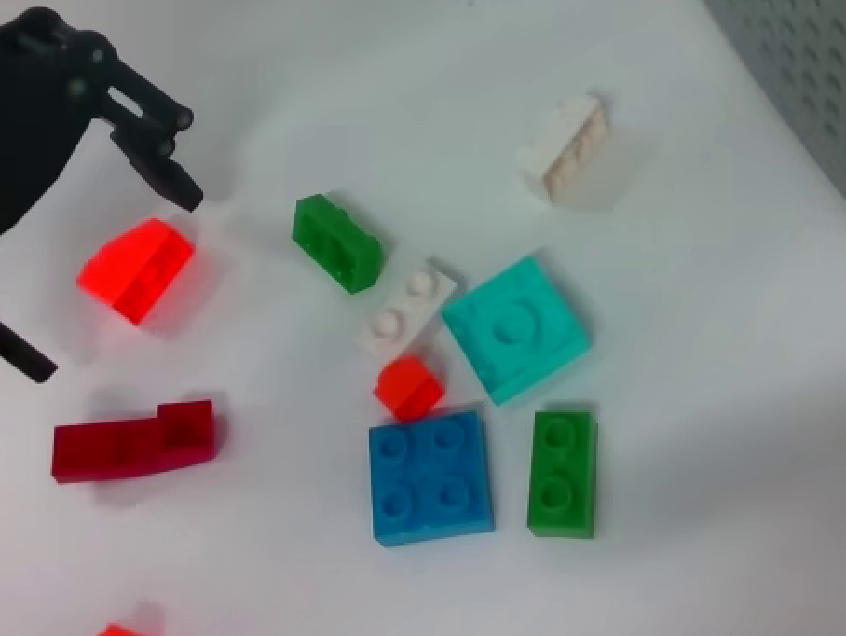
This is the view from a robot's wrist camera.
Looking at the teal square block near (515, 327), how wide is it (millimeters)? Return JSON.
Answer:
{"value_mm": 31}
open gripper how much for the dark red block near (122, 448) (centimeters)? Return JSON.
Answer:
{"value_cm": 1.7}
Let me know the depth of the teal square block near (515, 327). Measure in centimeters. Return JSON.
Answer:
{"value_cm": 31.8}
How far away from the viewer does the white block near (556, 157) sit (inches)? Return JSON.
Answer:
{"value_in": 13.2}
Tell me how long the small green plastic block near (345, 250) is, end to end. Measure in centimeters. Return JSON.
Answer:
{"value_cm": 3.5}
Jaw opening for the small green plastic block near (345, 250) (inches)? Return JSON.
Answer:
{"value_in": 0.7}
